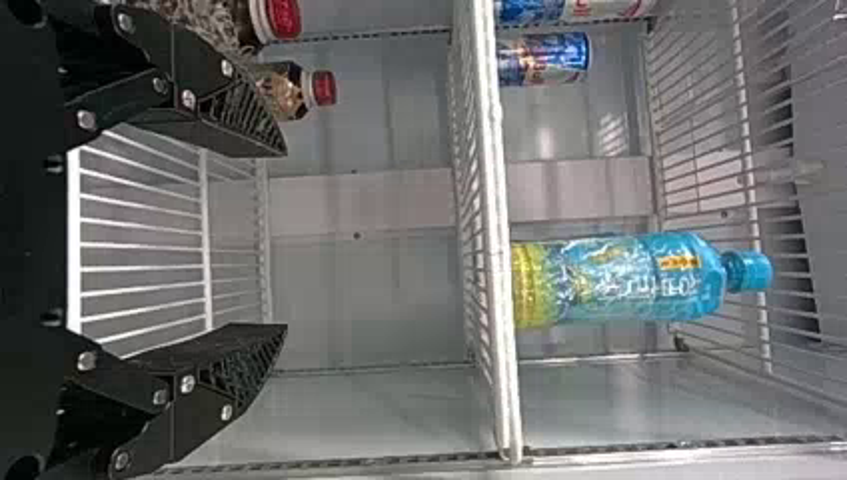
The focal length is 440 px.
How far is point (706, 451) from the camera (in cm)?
29.9
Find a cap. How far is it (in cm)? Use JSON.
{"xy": [748, 265], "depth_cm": 32.3}
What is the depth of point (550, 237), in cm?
62.2
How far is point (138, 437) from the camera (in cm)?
10.2
